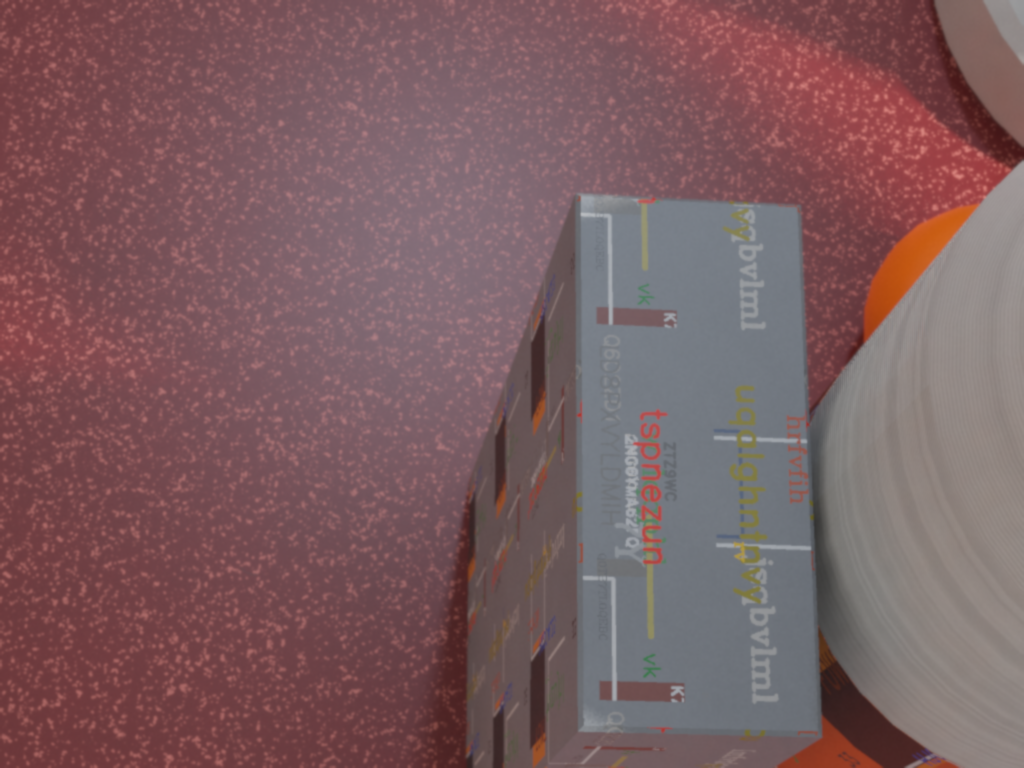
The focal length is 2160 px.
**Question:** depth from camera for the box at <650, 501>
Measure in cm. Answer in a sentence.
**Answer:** The box at <650, 501> appears at a camera distance of 34.2 centimetres.

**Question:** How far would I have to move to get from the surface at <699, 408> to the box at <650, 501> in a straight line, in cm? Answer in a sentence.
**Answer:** A string stretched from the surface at <699, 408> to the box at <650, 501> would measure 1.8 centimetres.

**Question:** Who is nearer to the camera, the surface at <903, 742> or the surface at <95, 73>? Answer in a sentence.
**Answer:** Measured from the camera, the closer of the surface at <903, 742> and the surface at <95, 73> is the surface at <903, 742>.

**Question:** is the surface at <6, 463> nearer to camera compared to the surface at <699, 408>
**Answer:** nope

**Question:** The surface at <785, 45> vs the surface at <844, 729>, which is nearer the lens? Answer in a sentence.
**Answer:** Comparing how far the surface at <785, 45> and the surface at <844, 729> are from the camera, the nearer is the surface at <844, 729>.

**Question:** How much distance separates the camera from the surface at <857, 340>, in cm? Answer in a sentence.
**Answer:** From the viewpoint of this photo, the surface at <857, 340> is 54.8 centimetres away.

